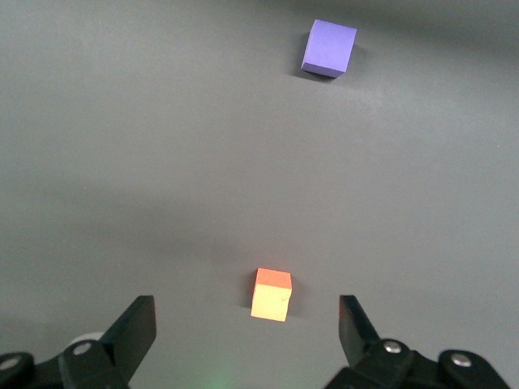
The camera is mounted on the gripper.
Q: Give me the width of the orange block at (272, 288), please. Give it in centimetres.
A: 5.9 centimetres
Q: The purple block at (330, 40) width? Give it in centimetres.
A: 6.2 centimetres
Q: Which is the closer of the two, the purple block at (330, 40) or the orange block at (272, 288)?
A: the purple block
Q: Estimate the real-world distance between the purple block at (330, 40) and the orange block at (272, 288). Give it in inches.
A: 15.4 inches
